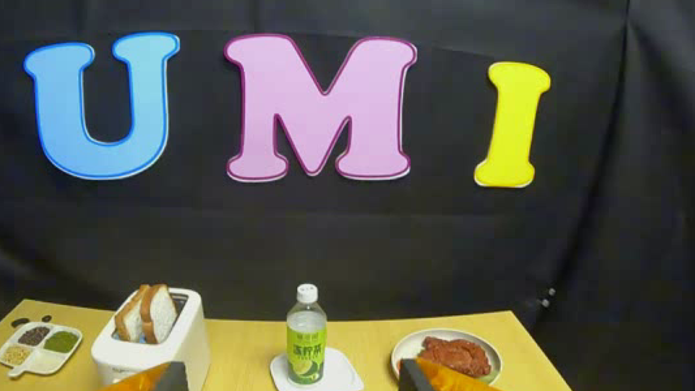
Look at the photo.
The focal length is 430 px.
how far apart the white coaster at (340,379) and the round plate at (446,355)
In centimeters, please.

They're about 18.5 cm apart.

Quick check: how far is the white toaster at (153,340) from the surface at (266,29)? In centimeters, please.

~65.1 cm

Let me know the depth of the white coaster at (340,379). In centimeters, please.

66.1 cm from the camera.

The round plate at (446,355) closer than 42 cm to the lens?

no

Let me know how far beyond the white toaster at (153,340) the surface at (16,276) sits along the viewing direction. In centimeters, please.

Roughly 29.8 cm farther from the camera.

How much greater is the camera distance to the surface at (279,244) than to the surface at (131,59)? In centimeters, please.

17.3 cm more distance.

